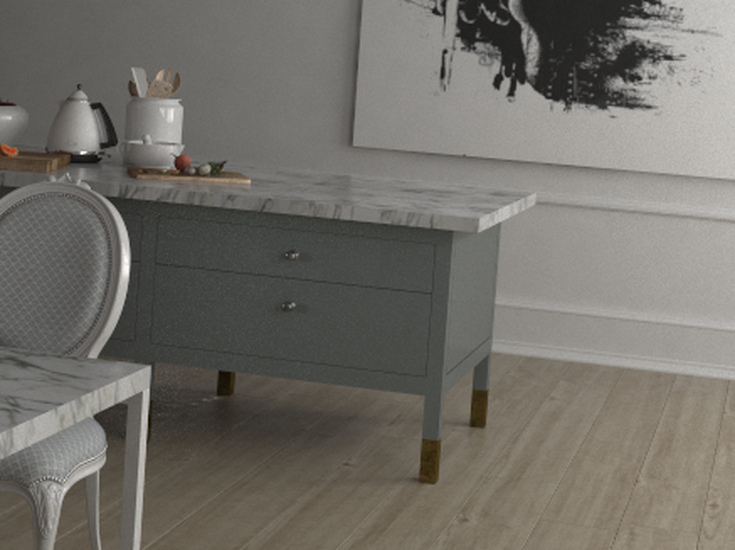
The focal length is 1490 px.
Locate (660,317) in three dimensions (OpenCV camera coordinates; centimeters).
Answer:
(111, 16, 562)

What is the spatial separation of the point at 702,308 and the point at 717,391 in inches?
14.9

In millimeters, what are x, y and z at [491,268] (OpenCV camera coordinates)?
(374, -21, 4476)

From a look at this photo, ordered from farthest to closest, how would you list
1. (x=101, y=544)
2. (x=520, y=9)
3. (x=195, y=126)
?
(x=195, y=126) > (x=520, y=9) > (x=101, y=544)

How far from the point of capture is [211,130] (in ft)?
19.8

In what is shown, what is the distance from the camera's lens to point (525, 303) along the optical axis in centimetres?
575

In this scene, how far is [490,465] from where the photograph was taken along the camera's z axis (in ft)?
13.8

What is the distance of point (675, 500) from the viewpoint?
3976mm

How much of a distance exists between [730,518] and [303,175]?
5.46ft

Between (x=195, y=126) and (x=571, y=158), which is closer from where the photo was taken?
(x=571, y=158)

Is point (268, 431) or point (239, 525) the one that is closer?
point (239, 525)

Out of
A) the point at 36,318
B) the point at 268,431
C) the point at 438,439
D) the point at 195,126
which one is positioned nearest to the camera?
the point at 36,318

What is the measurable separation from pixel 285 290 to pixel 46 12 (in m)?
2.64

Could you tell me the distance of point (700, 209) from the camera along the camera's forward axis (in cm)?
553

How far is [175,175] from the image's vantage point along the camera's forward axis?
13.9ft

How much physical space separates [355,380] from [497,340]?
185 cm

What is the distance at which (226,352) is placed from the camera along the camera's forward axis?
411 centimetres

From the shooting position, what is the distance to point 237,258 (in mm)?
4063

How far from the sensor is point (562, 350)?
18.8 ft

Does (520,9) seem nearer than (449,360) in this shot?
No

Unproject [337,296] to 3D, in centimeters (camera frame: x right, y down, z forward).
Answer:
(-8, 6, 400)

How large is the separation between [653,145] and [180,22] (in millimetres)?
1963

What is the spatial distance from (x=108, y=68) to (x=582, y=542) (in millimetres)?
3318
